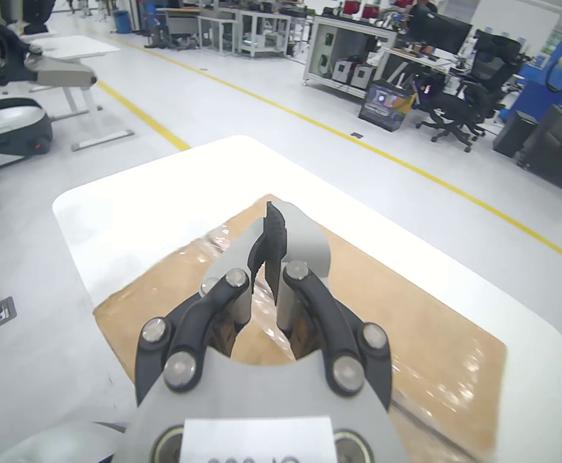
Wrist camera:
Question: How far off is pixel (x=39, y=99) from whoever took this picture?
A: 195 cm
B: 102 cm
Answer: A

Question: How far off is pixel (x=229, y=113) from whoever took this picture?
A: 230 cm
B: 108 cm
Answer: A

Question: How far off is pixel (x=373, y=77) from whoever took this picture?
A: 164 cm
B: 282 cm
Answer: B

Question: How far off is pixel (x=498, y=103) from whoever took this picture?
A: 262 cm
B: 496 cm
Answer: A

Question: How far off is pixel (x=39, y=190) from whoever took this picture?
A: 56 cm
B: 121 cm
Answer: B

